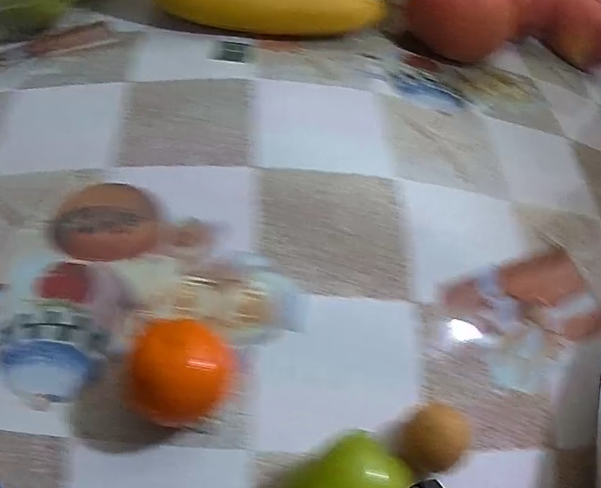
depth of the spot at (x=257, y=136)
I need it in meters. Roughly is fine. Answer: 0.23m.
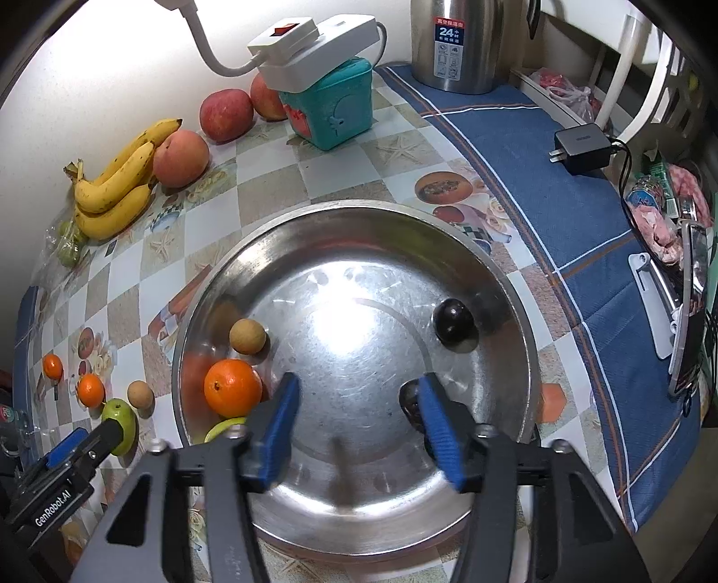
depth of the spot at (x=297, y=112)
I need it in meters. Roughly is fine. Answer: 0.21m.
